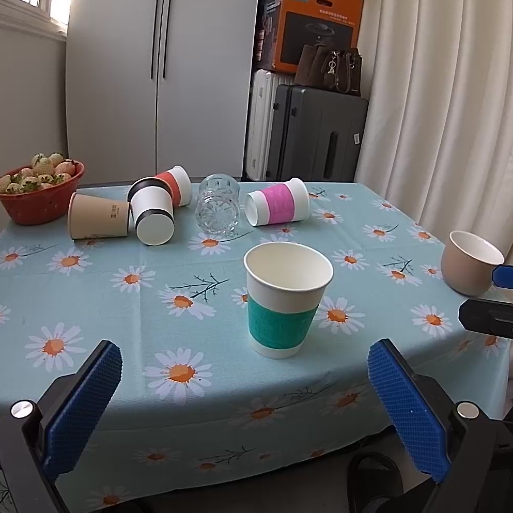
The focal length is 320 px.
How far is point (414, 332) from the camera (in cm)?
33.0
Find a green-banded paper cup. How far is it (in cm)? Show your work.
Location: (286, 275)
Opposite edges: (286, 242), (294, 353)
Size in the image = sqrt((294 - 286)^2 + (353 - 242)^2) = 111 px
Actual size ≈ 10.4 cm
Depth = focal length * actual size / size in the image = 320 * 10.4 / 111 = 30.0 cm
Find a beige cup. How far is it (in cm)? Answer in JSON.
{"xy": [470, 259], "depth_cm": 36.2}
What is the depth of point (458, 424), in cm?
6.3
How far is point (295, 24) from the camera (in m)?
1.20
